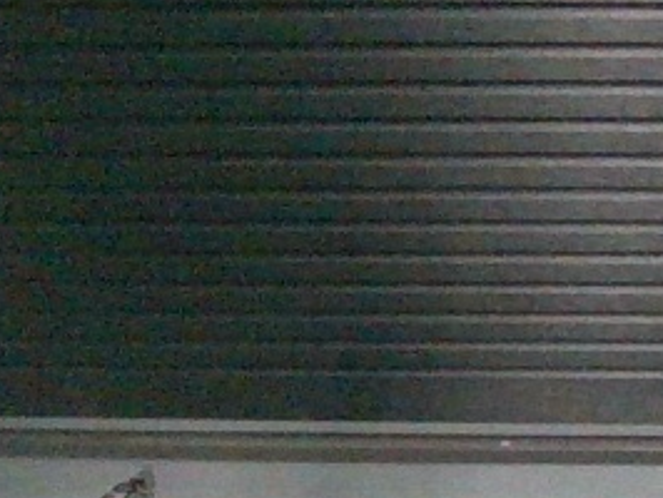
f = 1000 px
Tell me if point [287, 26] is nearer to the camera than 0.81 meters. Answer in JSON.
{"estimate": true}
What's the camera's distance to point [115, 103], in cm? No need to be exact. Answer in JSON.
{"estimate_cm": 63}
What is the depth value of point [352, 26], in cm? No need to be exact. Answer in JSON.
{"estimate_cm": 59}
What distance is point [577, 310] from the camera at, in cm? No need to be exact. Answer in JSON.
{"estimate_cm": 65}
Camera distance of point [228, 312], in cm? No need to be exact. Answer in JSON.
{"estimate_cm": 68}
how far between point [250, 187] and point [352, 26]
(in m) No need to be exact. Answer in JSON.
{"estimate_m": 0.12}
